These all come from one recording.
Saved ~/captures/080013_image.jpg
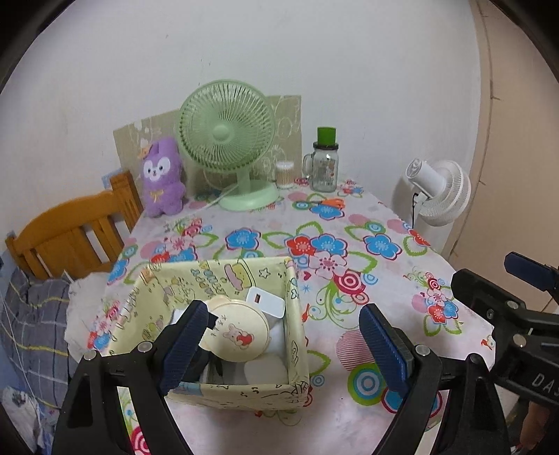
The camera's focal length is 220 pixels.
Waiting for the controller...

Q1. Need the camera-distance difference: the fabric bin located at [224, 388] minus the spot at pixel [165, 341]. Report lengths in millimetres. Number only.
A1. 58

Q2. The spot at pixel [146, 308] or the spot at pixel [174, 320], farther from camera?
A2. spot at pixel [174, 320]

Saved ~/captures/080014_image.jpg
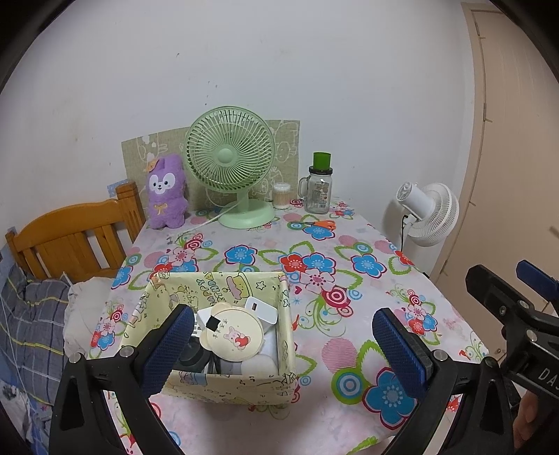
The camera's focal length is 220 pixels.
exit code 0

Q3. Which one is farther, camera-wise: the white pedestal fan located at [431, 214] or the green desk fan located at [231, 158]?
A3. white pedestal fan

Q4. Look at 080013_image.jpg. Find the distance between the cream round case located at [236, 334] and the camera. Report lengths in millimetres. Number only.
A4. 212

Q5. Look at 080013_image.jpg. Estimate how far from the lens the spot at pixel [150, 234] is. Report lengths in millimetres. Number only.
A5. 482

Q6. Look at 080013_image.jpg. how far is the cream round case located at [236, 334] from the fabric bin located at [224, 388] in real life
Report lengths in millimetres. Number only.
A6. 82

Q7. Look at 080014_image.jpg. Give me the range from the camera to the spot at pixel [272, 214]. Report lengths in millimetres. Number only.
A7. 639

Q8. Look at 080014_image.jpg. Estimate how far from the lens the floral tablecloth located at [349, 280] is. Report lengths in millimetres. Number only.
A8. 415

